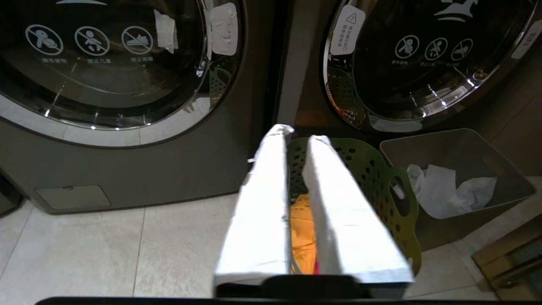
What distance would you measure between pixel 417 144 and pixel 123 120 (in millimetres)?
827

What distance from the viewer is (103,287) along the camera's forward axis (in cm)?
72.8

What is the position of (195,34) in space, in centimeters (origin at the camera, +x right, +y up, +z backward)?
(-14.6, 23.4, -53.2)

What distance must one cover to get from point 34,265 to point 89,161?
345mm

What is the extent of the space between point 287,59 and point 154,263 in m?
0.67

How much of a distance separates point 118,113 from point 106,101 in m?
0.04

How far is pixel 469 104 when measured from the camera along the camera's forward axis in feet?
2.56

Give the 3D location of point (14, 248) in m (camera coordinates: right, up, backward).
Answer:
(-0.723, -0.263, -0.769)

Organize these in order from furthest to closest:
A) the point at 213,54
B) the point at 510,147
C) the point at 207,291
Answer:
the point at 510,147
the point at 207,291
the point at 213,54

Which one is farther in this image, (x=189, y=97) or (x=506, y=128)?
(x=506, y=128)

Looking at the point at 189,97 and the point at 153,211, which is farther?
the point at 153,211

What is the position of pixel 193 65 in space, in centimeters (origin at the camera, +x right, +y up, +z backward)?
(-16.4, 19.0, -57.8)

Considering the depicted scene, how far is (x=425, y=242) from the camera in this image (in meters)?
0.80

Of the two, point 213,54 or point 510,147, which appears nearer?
point 213,54

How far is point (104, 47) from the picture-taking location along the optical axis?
0.51m

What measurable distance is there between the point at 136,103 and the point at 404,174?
633 millimetres

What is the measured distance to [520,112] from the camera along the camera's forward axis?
32.64 inches

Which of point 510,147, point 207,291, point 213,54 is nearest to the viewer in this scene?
point 213,54

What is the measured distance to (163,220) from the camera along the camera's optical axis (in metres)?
0.87

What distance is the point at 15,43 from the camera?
1.568 feet

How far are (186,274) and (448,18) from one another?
90.1 cm

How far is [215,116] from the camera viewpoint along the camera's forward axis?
693 mm

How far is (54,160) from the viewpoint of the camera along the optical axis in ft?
2.21
